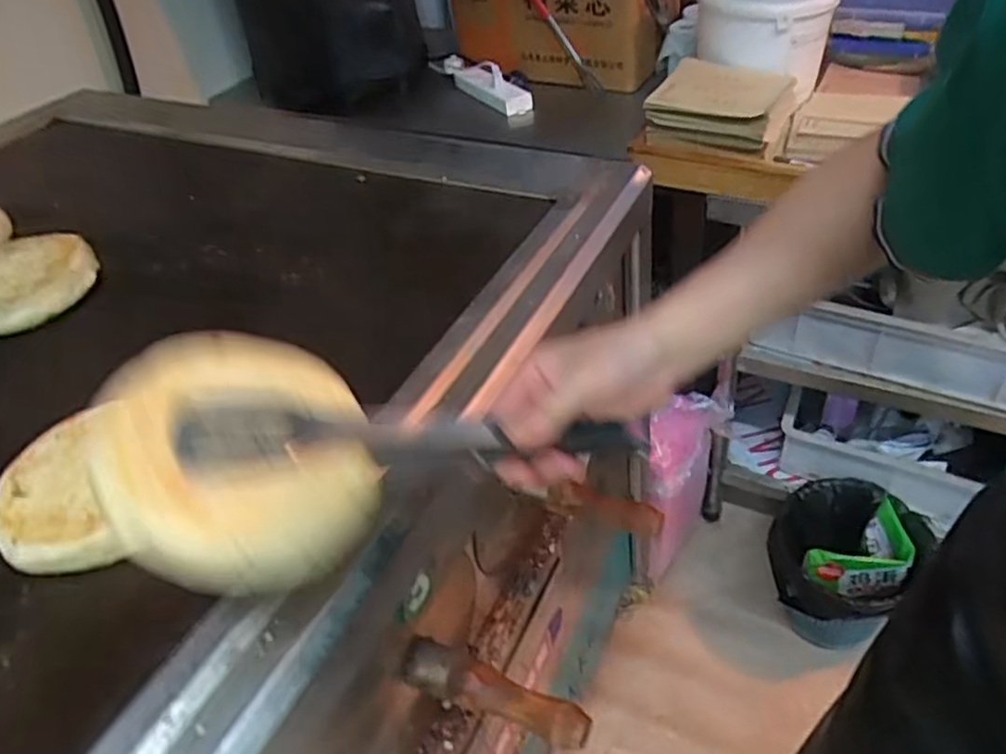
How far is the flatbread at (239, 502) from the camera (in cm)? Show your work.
Endpoints: (90, 471), (384, 471)
True span: about 14.0 cm
Apparent span = 384 - 90 = 294 px
Focal length: about 690 px
Distance = focal length * true span / apparent span = 690 * 14.0 / 294 = 32.9 cm
